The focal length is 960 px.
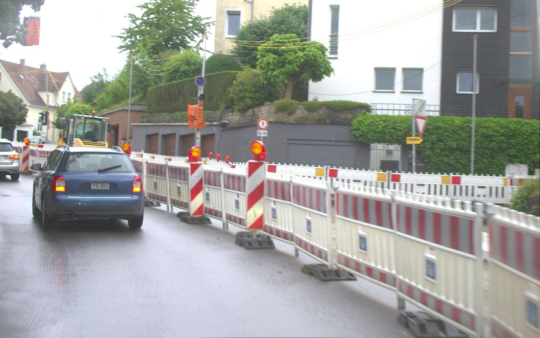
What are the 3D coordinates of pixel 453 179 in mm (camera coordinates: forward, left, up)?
(33396, -6430, -483)

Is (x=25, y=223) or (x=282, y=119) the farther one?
(x=282, y=119)

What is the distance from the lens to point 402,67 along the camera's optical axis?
39.0 metres

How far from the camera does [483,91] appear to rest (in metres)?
34.4

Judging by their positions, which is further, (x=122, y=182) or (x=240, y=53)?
(x=240, y=53)

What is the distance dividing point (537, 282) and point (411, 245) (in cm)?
286

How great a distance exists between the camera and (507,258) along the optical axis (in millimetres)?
6512

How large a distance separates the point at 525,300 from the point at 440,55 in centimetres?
3312

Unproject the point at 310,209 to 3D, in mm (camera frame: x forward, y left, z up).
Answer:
(12345, -546, -559)

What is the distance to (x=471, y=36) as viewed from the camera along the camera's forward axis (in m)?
38.1

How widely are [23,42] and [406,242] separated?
78.8 feet

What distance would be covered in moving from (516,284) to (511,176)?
27287mm

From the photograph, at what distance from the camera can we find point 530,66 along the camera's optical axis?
41.9 m

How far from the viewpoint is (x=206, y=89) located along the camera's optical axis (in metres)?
44.6

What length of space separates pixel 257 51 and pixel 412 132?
734 inches

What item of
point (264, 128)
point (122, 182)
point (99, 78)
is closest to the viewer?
point (122, 182)

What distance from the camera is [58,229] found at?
16108 millimetres

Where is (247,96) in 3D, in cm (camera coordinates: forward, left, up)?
(3919, 83, 278)

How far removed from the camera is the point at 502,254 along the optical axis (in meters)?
6.66

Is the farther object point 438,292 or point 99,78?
point 99,78

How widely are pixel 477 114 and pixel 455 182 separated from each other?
5.55m

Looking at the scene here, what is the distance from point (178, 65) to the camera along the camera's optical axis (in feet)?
172

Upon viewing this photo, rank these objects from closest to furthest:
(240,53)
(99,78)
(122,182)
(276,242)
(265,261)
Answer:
(265,261) < (276,242) < (122,182) < (240,53) < (99,78)
